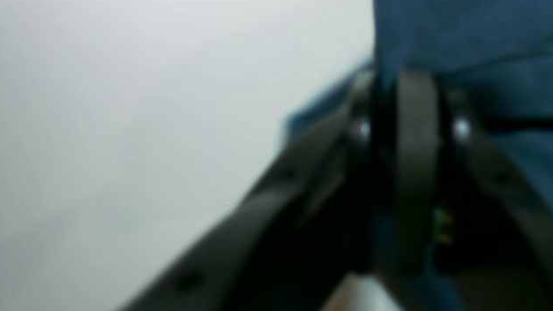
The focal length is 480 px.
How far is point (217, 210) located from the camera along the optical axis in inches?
5.95

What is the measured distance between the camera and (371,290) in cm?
16.4

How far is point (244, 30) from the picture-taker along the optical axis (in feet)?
0.503

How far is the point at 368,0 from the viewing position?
0.534 feet

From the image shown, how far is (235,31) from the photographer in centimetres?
15.3

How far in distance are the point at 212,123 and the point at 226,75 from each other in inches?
0.59

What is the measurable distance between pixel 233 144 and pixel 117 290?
4.9 centimetres

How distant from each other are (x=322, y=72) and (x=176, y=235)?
0.218ft

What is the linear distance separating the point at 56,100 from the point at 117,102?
0.046ft

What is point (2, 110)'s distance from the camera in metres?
0.139

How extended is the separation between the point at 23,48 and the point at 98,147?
31 millimetres

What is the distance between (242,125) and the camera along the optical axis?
0.503 feet

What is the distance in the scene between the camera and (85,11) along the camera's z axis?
0.143 meters

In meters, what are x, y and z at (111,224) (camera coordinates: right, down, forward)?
(-0.043, 0.018, 0.145)

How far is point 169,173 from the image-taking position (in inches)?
5.84

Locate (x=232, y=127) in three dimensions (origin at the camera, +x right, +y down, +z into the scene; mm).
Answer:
(-12, -9, 152)

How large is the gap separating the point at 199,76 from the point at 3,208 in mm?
58

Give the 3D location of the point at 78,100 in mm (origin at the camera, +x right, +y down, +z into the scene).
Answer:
(-51, -15, 143)
